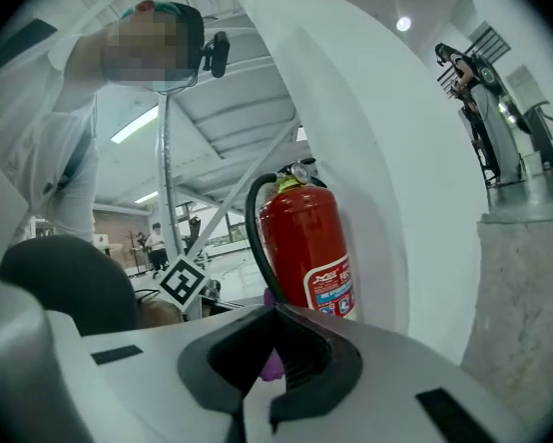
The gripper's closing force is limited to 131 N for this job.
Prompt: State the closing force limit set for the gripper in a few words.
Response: 131 N

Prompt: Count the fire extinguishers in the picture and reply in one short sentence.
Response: There is one fire extinguisher.

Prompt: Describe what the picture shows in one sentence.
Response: A gripper's dark jaws point toward a red fire extinguisher beside a white curved surface, with a person in white leaning in on the left and other people in the background of a bright indoor space.

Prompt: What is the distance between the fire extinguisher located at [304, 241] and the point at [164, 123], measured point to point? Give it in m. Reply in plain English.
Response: Around 0.614 m, point to point.

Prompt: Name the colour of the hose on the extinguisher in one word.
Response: Black

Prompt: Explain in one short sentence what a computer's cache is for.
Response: A cache keeps frequently used data close at hand so it can be accessed faster.

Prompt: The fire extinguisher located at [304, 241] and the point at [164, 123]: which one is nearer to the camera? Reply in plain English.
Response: The fire extinguisher located at [304, 241] is the nearer one.

